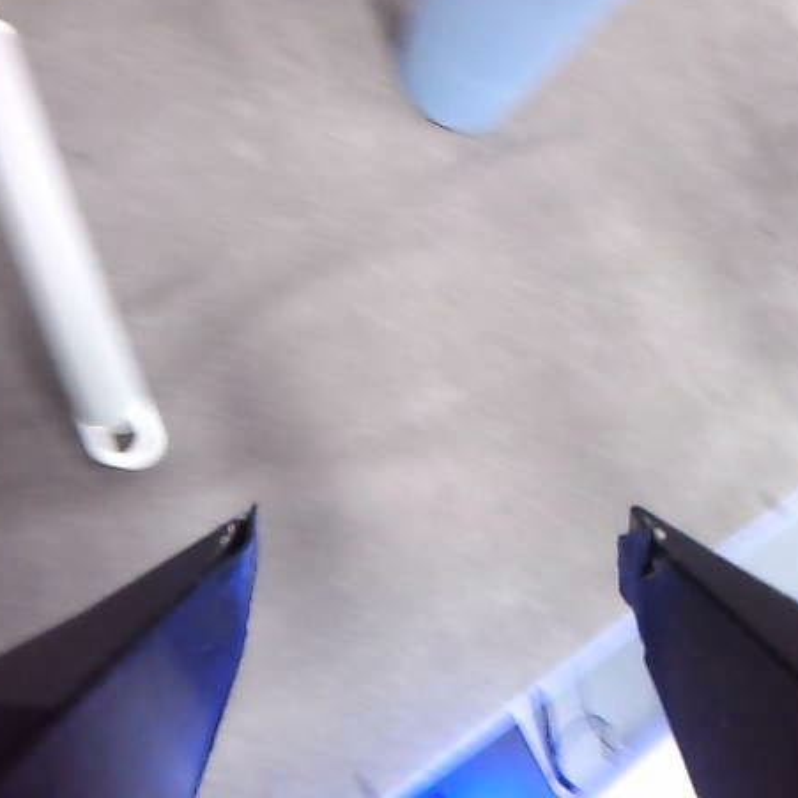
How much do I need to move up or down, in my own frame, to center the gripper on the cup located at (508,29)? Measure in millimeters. Move 88 mm up.
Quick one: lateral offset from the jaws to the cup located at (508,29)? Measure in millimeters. I'd say 27 mm to the right.
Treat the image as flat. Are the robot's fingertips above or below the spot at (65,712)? In the image, the robot's fingertips are above the spot at (65,712).
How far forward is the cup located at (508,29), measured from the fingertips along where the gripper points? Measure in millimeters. About 234 mm, forward only.
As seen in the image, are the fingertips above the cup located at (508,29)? No.
